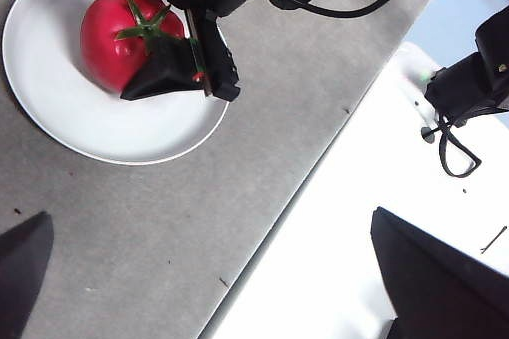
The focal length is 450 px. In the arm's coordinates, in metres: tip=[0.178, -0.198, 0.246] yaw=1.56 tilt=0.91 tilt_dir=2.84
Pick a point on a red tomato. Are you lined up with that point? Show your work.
Red tomato: pixel (113, 59)
Where the gripper would land, going straight down: (102, 307)
Gap right in the picture ≈ -0.019 m, after correcting for the viewing angle (in raw pixels, the point is right of the landing spot)
Gap up in the picture ≈ 0.160 m
Picture right, in the arm's axes = (cos(yaw), sin(yaw)) = (cos(1.56), sin(1.56)) = (0.011, 1.000)
Picture up, in the arm's axes = (-sin(yaw), cos(yaw)) = (-1.000, 0.011)
Move = gap right · picture right + gap up · picture up = -0.019 · (0.011, 1.000) + 0.160 · (-1.000, 0.011) = (-0.160, -0.017) m
Goal = tip + move = (0.178, -0.198) + (-0.160, -0.017) = (0.018, -0.215) m
Length of the move = √((-0.160)² + (-0.017)²) = 0.161 m
Lined up (within 0.02 m)? 0.161 ≥ 0.02, so no
